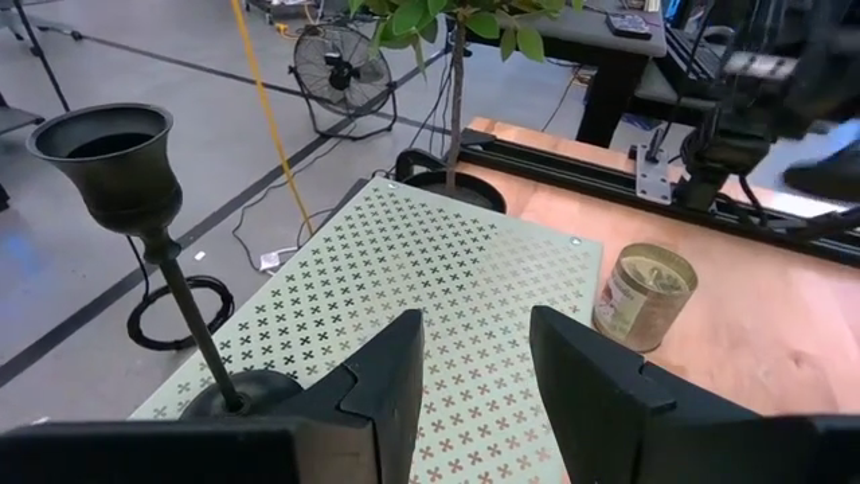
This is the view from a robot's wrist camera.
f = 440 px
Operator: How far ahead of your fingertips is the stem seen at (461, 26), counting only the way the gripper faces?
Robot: 285 mm.
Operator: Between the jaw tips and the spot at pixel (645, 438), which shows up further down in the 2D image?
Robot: The spot at pixel (645, 438).
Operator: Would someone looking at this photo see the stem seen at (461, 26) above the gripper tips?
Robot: Yes.
